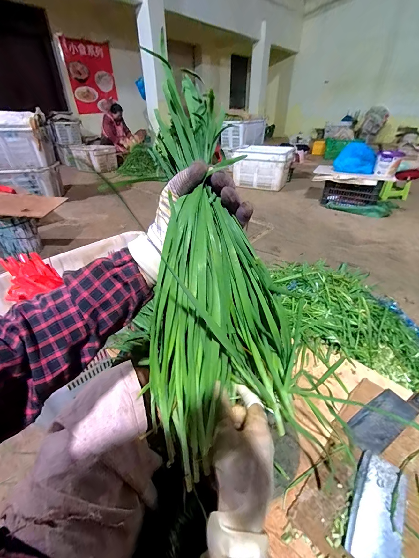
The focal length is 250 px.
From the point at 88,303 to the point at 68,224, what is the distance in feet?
6.44

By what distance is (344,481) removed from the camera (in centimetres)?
44.2

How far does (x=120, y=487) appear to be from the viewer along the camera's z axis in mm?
390

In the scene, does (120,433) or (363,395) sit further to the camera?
(363,395)

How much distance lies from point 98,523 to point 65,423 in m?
0.14

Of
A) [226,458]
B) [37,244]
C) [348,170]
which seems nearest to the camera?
[226,458]

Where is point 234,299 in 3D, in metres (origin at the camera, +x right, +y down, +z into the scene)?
(0.028, 0.022, 0.282)

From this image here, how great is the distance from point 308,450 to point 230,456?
33.0cm

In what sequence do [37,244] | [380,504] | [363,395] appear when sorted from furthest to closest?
[37,244], [363,395], [380,504]

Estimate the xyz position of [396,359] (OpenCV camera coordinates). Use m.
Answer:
(0.581, 0.250, 0.795)

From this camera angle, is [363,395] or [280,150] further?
[280,150]

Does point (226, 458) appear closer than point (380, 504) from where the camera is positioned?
Yes

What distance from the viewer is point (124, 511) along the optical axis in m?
0.37

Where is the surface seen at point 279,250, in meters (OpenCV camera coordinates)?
(0.446, -0.181, 1.609)

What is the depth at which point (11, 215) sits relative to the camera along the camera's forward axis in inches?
53.67

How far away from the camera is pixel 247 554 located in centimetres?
20.5

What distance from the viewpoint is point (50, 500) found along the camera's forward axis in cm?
34.4

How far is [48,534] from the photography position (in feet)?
1.07

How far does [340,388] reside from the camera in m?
0.59

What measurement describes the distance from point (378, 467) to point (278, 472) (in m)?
0.18

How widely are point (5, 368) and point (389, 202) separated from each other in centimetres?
261.2

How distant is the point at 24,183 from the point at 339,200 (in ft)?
8.67

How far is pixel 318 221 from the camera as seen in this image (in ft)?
6.45
